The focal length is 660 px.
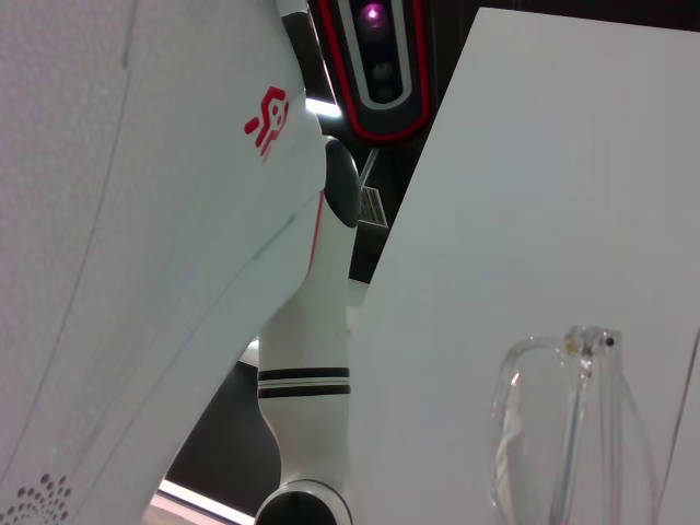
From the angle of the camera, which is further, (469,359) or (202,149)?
(469,359)

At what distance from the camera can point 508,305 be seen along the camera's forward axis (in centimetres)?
85.0

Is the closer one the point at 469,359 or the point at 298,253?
the point at 298,253

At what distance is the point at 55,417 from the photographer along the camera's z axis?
22.2cm

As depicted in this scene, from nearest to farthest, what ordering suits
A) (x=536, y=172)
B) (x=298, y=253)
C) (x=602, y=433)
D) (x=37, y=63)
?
(x=37, y=63), (x=298, y=253), (x=602, y=433), (x=536, y=172)

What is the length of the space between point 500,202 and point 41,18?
0.78m

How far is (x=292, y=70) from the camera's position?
0.907ft

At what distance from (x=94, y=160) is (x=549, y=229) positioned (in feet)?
2.48

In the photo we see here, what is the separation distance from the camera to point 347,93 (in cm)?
30.3

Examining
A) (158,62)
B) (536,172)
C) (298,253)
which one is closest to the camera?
(158,62)

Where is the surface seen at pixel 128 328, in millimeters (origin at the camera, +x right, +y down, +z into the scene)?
(-85, 24, 246)

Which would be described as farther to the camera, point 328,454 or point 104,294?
point 328,454

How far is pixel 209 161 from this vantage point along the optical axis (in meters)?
0.25

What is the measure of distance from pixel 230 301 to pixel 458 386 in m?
0.54

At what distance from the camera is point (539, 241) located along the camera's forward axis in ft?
2.87

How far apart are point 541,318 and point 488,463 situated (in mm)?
194

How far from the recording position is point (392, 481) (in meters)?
0.78

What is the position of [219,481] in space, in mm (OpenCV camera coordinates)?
(-825, 1296, 3974)

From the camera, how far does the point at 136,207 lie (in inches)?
8.77

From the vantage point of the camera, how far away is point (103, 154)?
0.661 ft

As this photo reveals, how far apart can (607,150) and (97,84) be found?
82.7 cm

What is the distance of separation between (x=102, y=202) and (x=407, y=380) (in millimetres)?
661

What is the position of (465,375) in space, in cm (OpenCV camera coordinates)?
(13.4, 13.8, 82.4)
